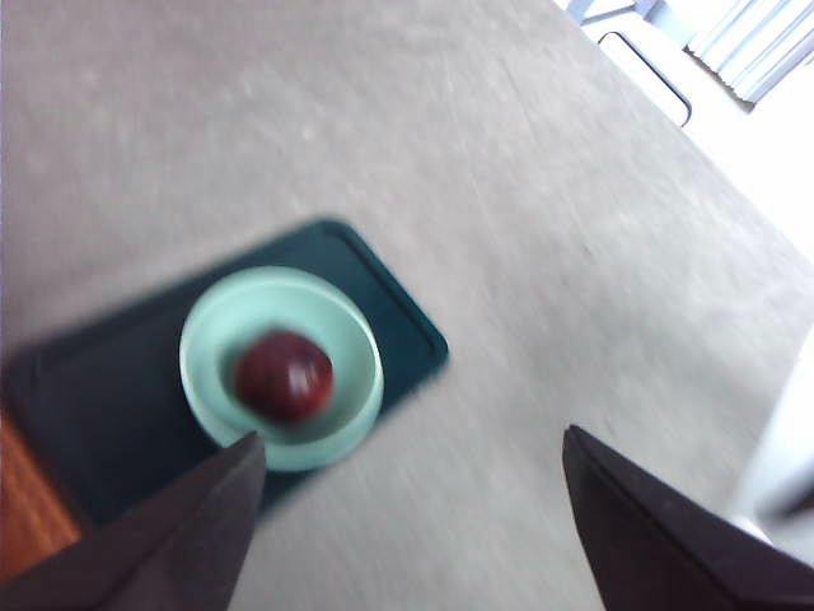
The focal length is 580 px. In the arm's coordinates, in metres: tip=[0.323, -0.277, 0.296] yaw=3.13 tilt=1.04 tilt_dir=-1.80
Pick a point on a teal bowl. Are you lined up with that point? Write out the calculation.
Teal bowl: pixel (258, 299)
Going straight down, the gripper lands: below the image
Offset right in the image: about -0.034 m
Offset up in the image: about 0.188 m
Image right, in the arm's axes = (cos(yaw), sin(yaw)) = (cos(3.13), sin(3.13)) = (-1.000, 0.012)
Image up, in the arm's axes = (-sin(yaw), cos(yaw)) = (-0.012, -1.000)
Move = offset right * image right + offset up * image up = -0.034 * (-1.000, 0.012) + 0.188 * (-0.012, -1.000) = (0.032, -0.188) m
New position = tip + move = (0.323, -0.277) + (0.032, -0.188) = (0.355, -0.465) m
Distance to move = sqrt(0.032^2 + (-0.188)^2) = 0.191 m
Lined up (within 0.02 m)? 0.191 >= 0.02, so no
